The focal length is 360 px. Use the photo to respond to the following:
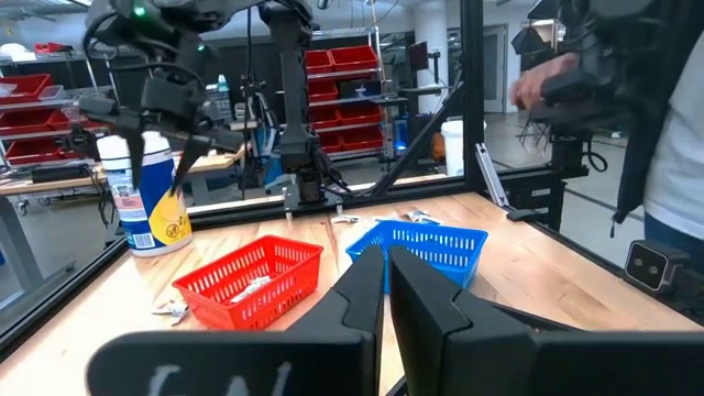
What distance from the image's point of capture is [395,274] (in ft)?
0.304

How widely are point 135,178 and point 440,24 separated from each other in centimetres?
348.0

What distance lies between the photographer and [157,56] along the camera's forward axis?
424 mm

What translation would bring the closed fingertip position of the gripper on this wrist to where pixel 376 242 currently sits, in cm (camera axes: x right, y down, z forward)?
(2.0, 3.9, 39.0)

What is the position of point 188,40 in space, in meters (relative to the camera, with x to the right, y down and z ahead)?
(-0.208, -0.202, 0.442)

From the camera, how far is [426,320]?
7.0 centimetres

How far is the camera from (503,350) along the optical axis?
42 mm

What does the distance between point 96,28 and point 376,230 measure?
402 mm

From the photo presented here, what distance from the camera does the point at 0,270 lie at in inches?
91.08

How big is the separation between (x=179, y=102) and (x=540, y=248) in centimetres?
52.5

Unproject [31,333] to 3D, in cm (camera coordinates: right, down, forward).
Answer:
(-41.6, 17.0, 45.3)

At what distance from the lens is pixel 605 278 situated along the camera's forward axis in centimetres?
43.3

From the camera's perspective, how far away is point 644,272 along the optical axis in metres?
0.401

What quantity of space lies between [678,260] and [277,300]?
44.3cm

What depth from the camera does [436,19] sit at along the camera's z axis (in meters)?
3.308

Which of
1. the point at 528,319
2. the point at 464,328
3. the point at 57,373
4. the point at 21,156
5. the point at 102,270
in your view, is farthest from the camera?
the point at 21,156

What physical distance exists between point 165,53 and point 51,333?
1.257 feet

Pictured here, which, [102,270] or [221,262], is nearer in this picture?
[221,262]

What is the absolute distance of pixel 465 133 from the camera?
0.781 m

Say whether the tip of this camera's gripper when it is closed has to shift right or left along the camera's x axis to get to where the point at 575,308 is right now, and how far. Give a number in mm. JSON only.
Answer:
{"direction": "right", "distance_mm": 231}

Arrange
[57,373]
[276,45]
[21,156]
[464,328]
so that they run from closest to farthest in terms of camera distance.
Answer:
[464,328] → [57,373] → [276,45] → [21,156]

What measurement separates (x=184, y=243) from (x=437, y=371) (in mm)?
699

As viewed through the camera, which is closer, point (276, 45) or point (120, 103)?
point (120, 103)

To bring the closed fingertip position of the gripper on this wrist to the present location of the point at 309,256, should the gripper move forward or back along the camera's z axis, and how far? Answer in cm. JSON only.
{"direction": "forward", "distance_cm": 33.0}

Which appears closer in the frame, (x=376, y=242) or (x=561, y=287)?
(x=561, y=287)

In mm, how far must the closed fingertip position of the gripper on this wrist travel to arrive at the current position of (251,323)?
320

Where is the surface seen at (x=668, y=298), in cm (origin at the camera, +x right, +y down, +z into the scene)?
(34.1, 10.6, 38.3)
